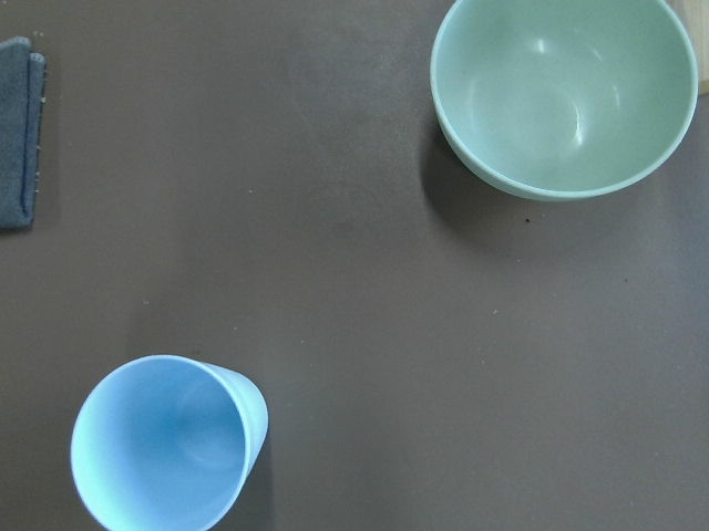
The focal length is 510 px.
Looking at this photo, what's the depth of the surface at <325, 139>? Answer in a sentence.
The surface at <325, 139> appears at a camera distance of 322 mm.
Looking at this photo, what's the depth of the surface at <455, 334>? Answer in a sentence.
The surface at <455, 334> appears at a camera distance of 299 mm.
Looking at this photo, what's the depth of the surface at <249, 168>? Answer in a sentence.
The surface at <249, 168> appears at a camera distance of 322 mm.
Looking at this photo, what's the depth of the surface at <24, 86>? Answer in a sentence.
The surface at <24, 86> appears at a camera distance of 326 mm.
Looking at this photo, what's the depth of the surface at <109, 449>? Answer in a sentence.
The surface at <109, 449> appears at a camera distance of 237 mm.
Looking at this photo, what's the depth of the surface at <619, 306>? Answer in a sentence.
The surface at <619, 306> appears at a camera distance of 297 mm.
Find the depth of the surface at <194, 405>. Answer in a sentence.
The surface at <194, 405> has a depth from the camera of 299 mm.
